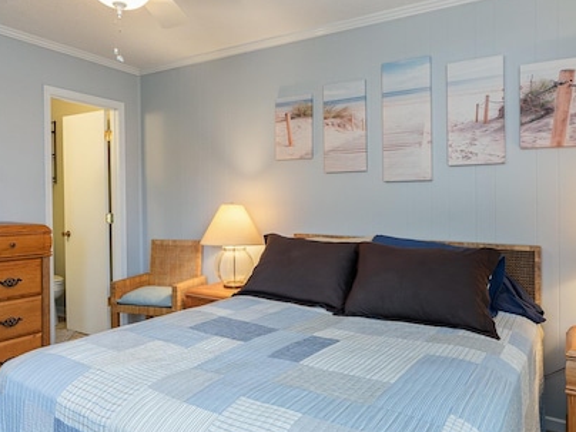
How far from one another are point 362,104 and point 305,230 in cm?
98

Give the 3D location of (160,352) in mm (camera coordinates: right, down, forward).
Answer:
(-471, 505, 1625)

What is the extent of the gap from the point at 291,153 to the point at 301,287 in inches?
49.7

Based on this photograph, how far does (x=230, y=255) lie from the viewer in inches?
136

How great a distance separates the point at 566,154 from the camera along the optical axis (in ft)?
8.19

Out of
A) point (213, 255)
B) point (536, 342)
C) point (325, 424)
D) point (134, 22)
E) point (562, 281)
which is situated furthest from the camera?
point (213, 255)

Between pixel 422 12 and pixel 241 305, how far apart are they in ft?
7.06

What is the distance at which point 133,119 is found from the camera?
426cm

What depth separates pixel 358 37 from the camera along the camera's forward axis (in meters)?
3.13

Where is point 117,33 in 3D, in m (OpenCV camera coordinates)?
(-1.27, -1.35, 3.35)

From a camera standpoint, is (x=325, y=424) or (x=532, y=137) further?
(x=532, y=137)

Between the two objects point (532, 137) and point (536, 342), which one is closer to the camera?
point (536, 342)

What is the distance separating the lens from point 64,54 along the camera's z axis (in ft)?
12.0

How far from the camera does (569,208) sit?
8.17 feet

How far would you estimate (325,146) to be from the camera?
10.7 ft

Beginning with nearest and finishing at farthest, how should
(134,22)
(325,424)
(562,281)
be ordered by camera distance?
(325,424), (562,281), (134,22)

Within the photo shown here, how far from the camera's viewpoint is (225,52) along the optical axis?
3723mm

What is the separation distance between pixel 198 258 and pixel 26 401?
250 cm

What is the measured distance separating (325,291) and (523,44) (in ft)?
5.93

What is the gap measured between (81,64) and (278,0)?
6.38 feet

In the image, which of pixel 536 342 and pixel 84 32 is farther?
pixel 84 32

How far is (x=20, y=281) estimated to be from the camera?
2898 mm

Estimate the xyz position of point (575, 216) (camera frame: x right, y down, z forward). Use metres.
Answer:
(1.57, 0.00, 2.48)
